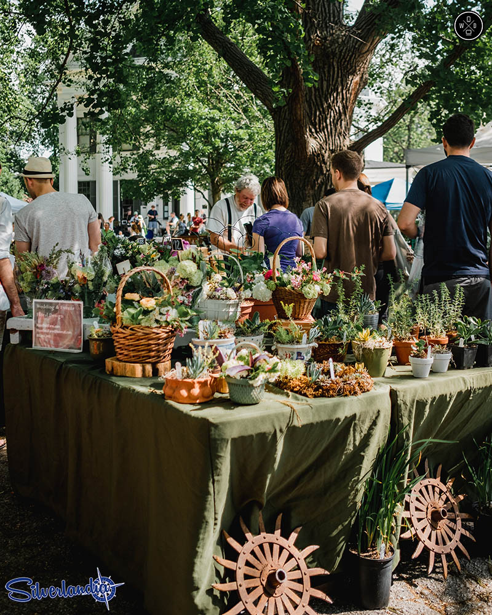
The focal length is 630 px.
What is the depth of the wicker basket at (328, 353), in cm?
276.8
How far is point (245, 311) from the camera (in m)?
3.057
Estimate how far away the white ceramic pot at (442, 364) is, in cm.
273.0
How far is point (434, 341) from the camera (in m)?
2.893
